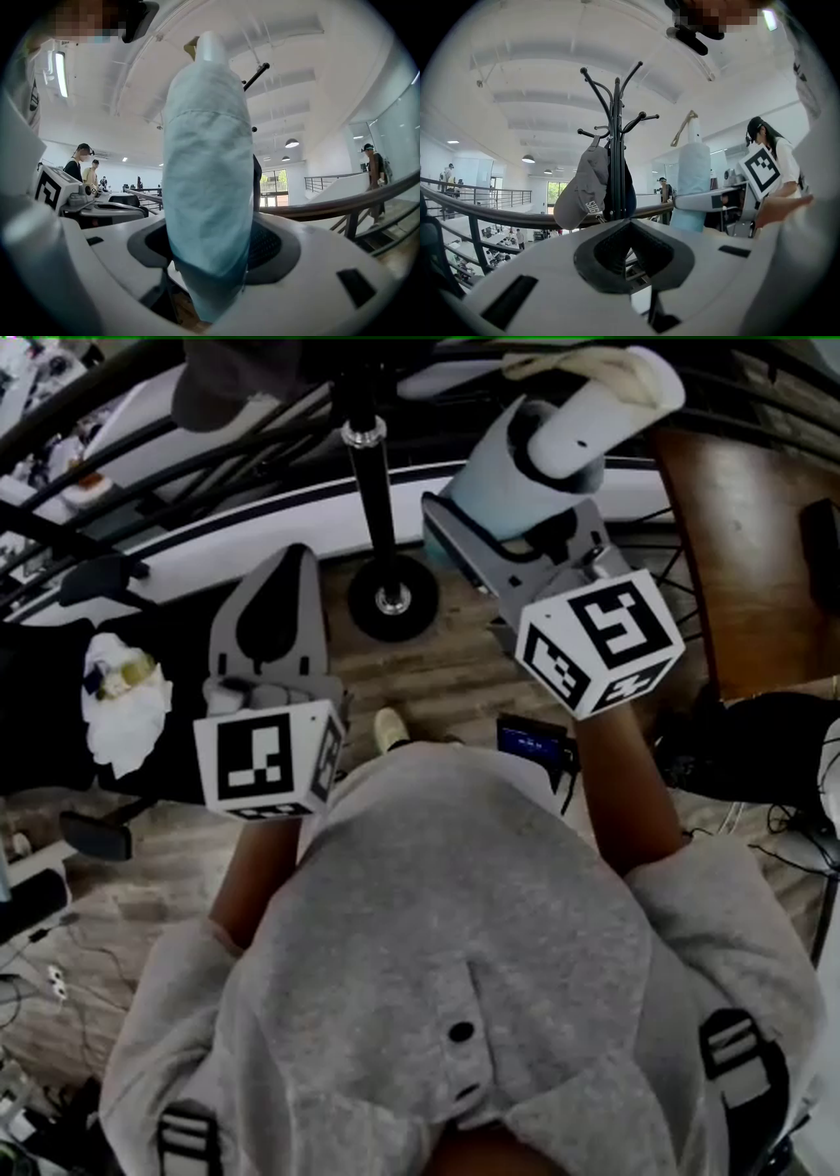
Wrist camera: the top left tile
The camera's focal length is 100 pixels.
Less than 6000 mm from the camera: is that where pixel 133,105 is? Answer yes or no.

yes

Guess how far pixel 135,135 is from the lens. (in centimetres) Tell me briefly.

Pixel 135,135 has a depth from the camera of 396.3 cm.

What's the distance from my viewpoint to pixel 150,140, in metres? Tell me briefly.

The distance between the lens and pixel 150,140 is 4.435 m.

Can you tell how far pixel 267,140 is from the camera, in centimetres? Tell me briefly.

The z-distance from the camera to pixel 267,140 is 502.4 cm.

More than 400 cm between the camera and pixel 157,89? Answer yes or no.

no

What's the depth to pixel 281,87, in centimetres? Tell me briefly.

From where the picture was taken, pixel 281,87 is about 221.9 cm away.

